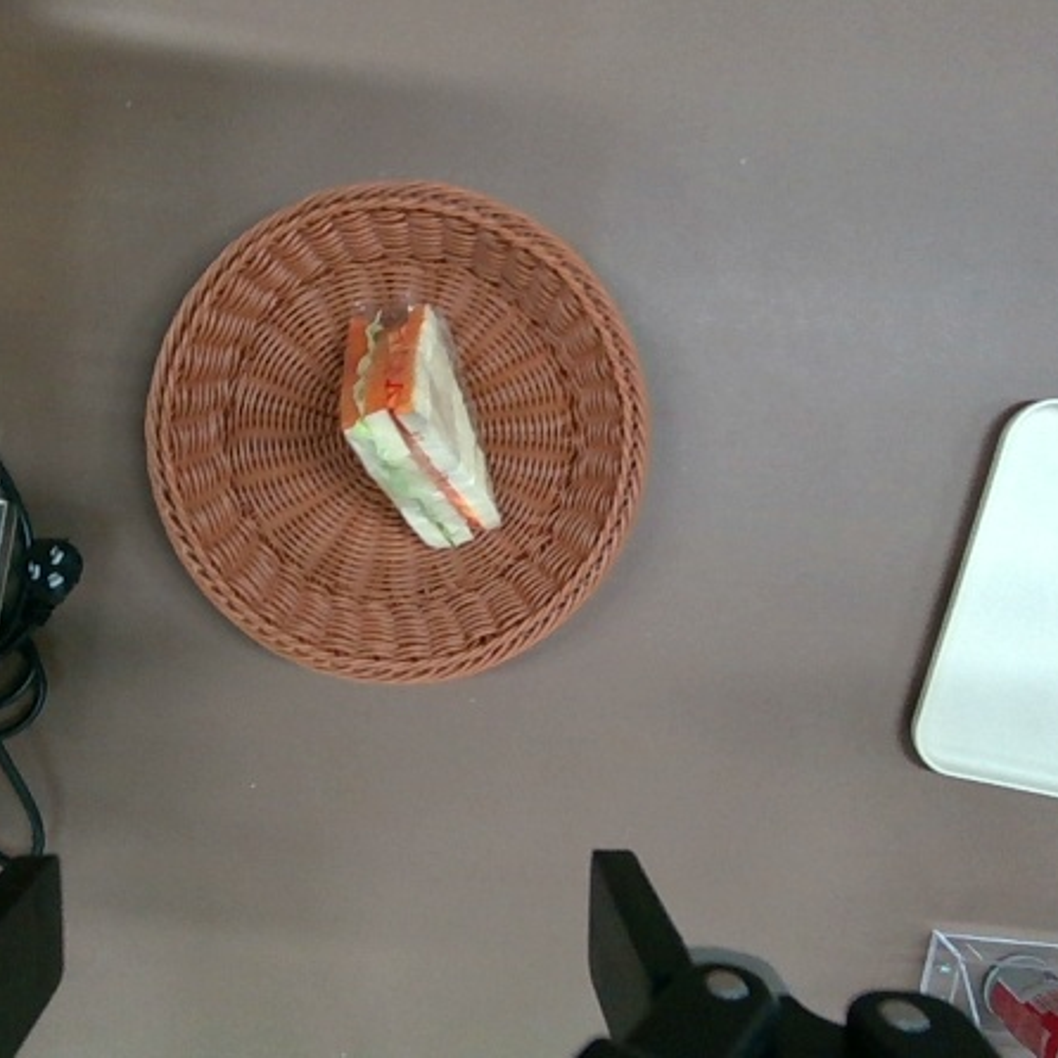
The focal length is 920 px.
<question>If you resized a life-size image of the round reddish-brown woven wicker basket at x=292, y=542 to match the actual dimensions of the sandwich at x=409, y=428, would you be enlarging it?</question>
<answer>no</answer>
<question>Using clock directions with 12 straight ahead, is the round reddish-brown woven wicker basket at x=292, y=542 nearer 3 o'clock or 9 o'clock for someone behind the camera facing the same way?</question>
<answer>9 o'clock</answer>
